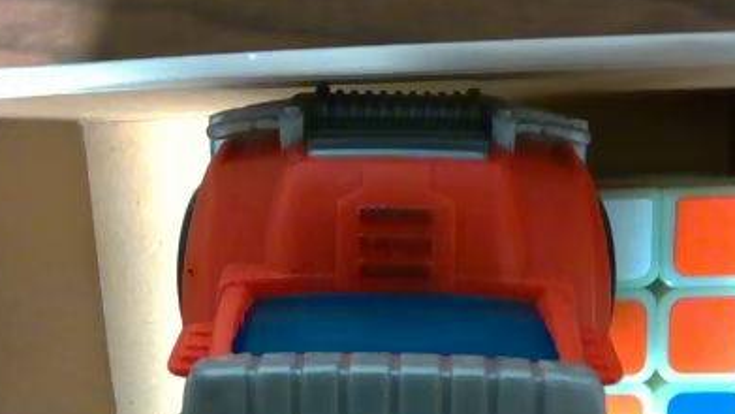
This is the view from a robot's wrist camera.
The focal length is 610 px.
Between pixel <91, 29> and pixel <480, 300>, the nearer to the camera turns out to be pixel <480, 300>.
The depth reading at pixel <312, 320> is 7.5 centimeters.
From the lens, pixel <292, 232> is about 7.9 centimeters away.
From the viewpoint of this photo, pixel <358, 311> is 7.5 centimeters away.
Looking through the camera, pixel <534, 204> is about 7.9 centimeters away.
